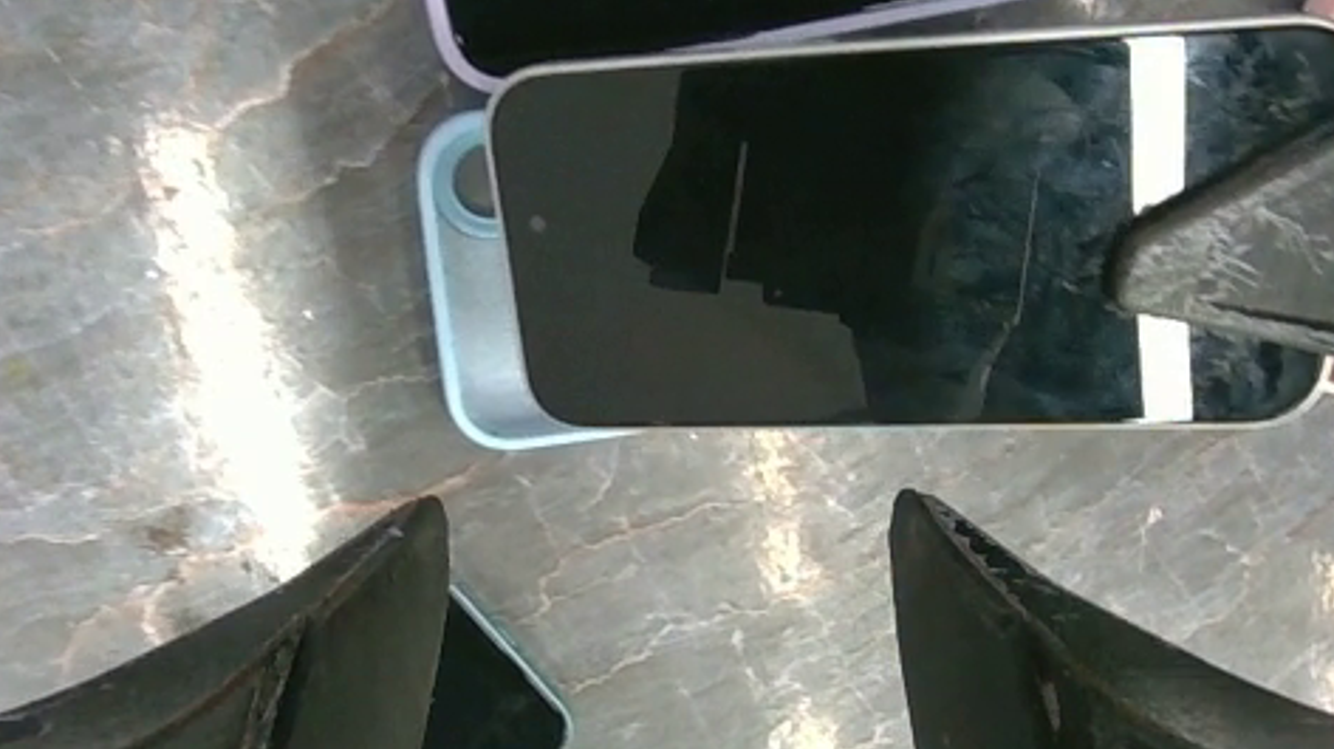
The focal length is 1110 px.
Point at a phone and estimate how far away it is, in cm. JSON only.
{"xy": [863, 233], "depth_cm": 19.1}
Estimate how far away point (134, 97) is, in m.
0.223
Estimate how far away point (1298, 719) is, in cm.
7.7
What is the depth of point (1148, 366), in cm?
19.3
